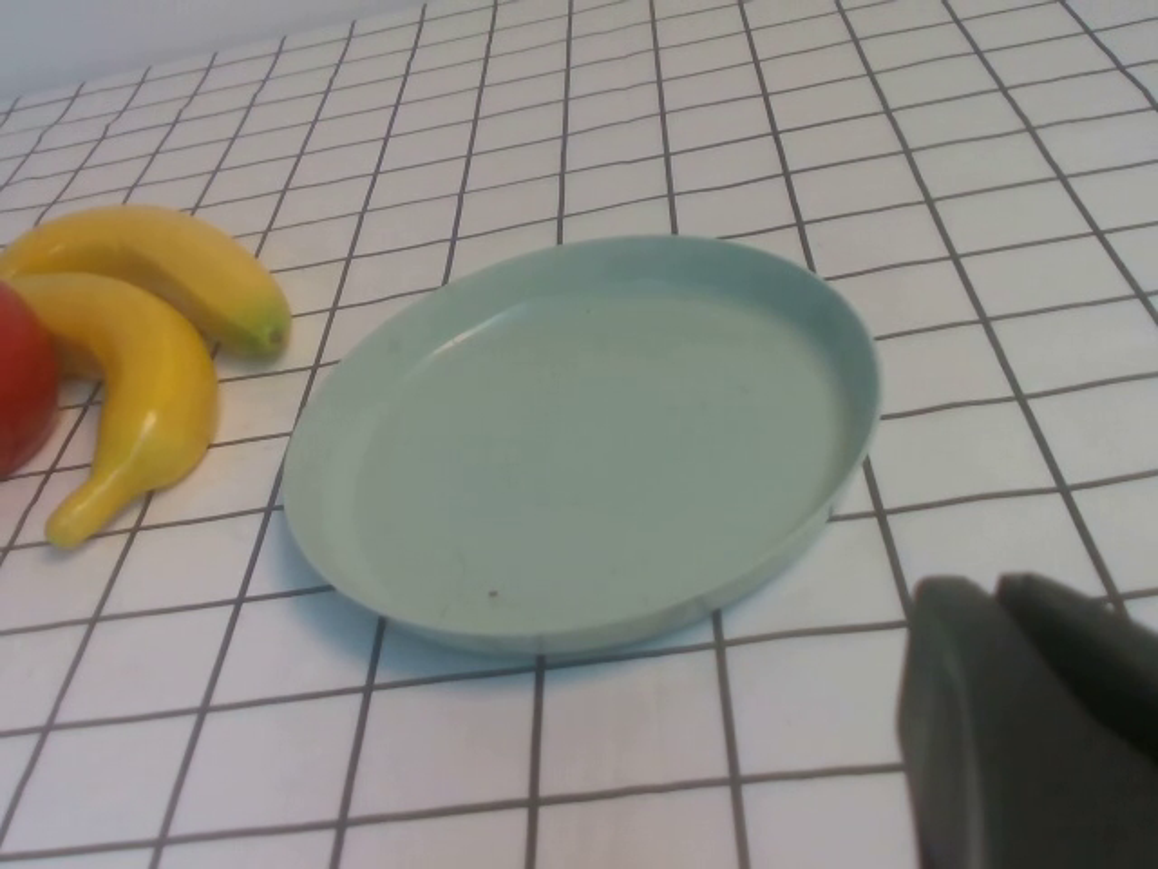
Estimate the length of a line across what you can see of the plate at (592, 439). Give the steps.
Actual span ≈ 17.9 cm
Edges: (287, 506), (878, 388)
Span in the image = sqrt((878 - 287)^2 + (506 - 388)^2) = 603 px
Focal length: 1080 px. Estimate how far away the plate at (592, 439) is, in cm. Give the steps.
Distance = focal length * actual span / span in the image = 1080 * 17.9 / 603 = 32.1 cm
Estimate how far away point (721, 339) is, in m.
0.367
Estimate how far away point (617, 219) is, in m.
0.449
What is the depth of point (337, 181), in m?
0.531
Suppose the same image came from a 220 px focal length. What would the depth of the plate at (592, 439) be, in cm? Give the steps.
Distance = focal length * actual span / span in the image = 220 * 17.9 / 603 = 6.5 cm
